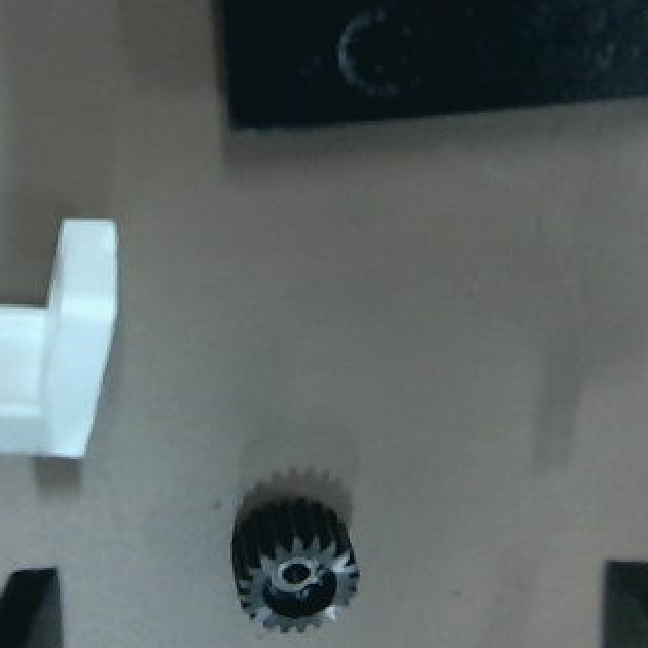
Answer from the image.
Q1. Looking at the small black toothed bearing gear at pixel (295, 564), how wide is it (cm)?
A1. 2.1 centimetres

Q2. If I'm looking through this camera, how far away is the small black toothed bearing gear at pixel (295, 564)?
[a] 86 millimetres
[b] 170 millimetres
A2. b

